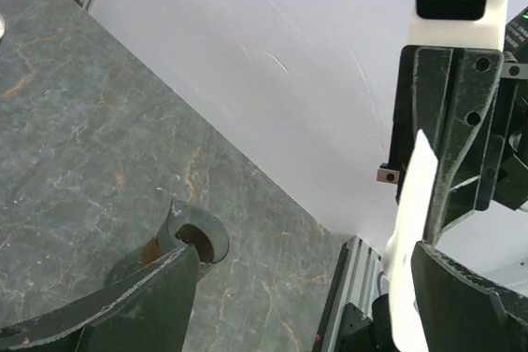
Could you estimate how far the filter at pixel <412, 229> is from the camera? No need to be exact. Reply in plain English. In camera coordinates, the filter at pixel <412, 229> has a depth of 181 millimetres.
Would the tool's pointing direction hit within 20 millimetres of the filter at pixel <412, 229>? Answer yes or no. No
